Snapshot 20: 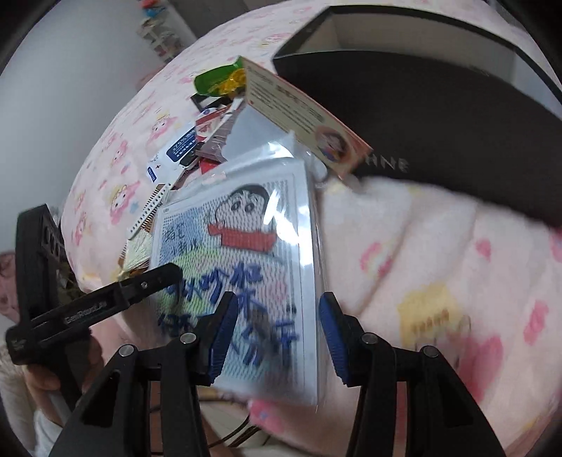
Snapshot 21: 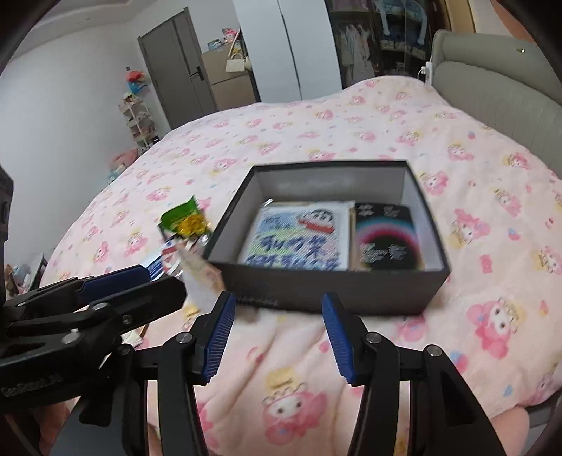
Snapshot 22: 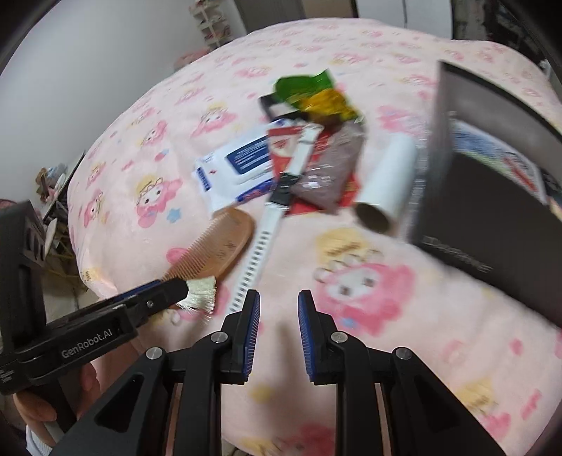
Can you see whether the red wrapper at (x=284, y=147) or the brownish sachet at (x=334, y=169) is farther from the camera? The red wrapper.
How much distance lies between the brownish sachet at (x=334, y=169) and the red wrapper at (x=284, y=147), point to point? 7.5 cm.
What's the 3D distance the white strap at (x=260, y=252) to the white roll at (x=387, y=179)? 12.7 cm.
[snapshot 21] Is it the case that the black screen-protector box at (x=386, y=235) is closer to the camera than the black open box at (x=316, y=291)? No.
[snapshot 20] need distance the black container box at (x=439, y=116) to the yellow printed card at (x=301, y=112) 9.1 cm.
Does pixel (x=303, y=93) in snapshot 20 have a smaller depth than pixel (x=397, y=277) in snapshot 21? Yes.
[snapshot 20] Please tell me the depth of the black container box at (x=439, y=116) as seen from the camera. 8.6 cm.
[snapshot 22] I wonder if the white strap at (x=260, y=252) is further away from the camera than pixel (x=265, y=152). No.
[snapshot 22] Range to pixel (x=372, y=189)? 16.1 cm.
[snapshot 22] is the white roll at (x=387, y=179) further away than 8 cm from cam Yes.
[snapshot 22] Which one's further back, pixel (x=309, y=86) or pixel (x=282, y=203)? Pixel (x=309, y=86).
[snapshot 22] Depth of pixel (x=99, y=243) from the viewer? 24.8 cm.
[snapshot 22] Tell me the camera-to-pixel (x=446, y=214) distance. 11.5 cm.
